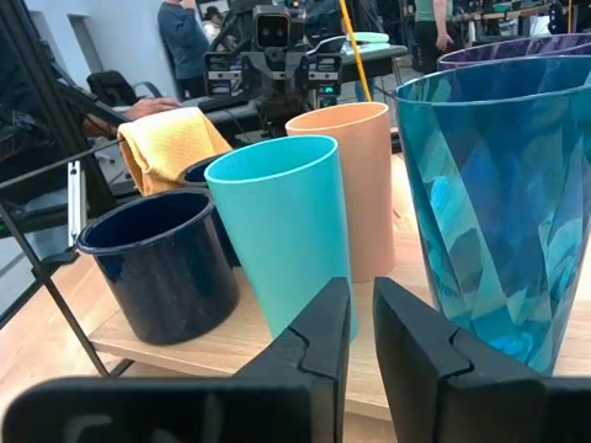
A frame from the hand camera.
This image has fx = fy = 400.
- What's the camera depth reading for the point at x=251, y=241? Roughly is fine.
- 9 inches
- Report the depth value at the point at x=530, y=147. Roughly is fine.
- 5 inches
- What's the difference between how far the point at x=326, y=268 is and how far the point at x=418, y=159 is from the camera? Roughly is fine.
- 3 inches
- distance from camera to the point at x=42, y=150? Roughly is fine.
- 31 inches
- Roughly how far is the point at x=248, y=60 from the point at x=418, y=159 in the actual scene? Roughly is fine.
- 17 inches
